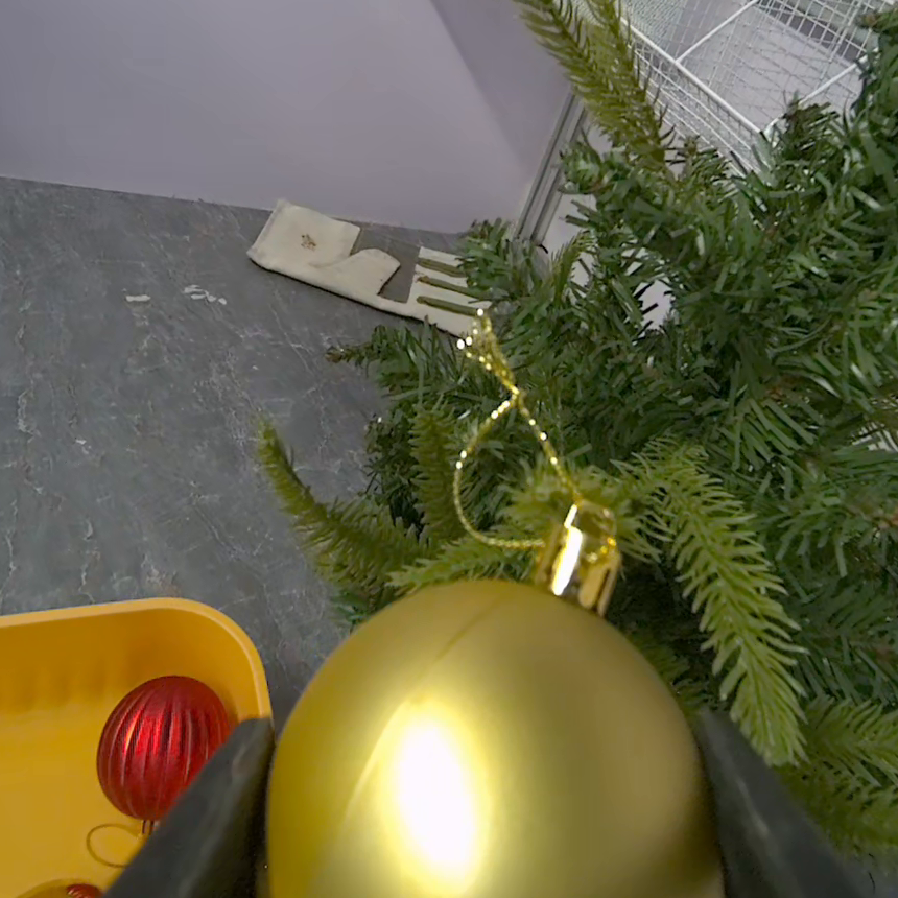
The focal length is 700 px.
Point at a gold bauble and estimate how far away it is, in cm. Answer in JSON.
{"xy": [491, 843], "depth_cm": 6.9}
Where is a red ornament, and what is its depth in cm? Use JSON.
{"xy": [170, 721], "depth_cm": 32.1}
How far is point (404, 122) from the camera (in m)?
0.810
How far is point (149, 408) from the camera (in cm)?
52.1
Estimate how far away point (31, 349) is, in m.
0.522
